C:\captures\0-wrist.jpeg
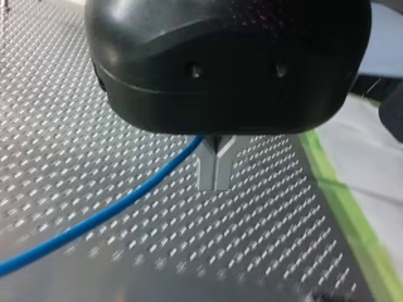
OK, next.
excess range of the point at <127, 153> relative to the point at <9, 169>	89 mm
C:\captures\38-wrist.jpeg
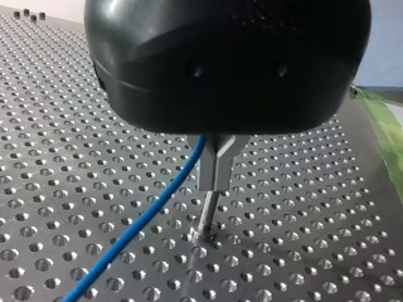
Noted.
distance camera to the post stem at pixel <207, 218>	242 mm
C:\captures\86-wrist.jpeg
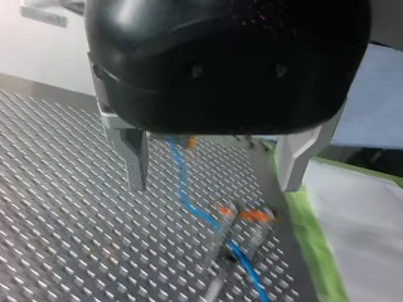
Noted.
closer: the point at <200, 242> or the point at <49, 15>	The point at <200, 242>
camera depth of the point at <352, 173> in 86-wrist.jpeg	749 mm
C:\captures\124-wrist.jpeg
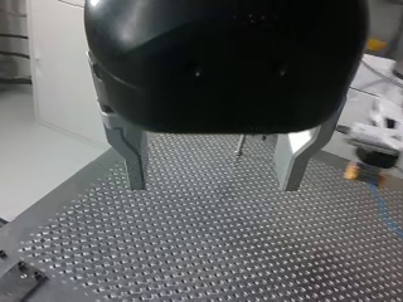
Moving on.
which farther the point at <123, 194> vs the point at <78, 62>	The point at <78, 62>
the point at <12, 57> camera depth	2275 mm
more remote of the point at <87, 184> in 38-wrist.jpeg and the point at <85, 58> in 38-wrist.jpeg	The point at <85, 58> in 38-wrist.jpeg
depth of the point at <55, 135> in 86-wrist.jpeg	535 mm
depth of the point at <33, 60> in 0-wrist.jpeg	568 mm
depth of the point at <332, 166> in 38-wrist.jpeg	373 mm
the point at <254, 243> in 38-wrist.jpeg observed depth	252 mm
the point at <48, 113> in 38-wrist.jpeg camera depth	352 mm
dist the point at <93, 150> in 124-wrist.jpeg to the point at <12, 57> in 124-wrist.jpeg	847 mm
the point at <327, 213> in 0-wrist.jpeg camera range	504 mm
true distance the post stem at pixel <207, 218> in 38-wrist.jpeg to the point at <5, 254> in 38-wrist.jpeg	118 mm
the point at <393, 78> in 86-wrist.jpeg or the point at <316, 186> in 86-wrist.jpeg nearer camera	The point at <316, 186> in 86-wrist.jpeg
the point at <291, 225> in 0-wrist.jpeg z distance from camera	456 mm
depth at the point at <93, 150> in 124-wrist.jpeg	1990 mm
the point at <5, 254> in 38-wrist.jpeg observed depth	204 mm
